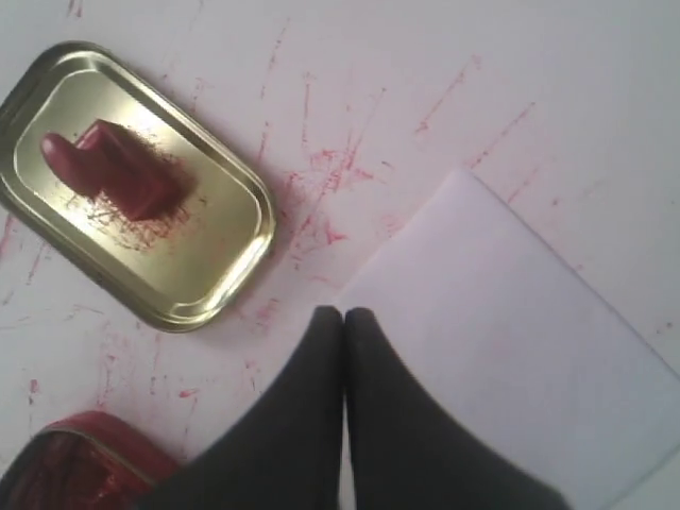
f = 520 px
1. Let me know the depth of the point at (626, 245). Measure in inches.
9.0
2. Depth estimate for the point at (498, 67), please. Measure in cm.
23.2
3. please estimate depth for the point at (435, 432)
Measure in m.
0.073
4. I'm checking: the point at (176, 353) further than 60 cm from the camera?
No
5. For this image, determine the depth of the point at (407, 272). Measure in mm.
234
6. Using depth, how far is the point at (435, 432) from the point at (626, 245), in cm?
19.1
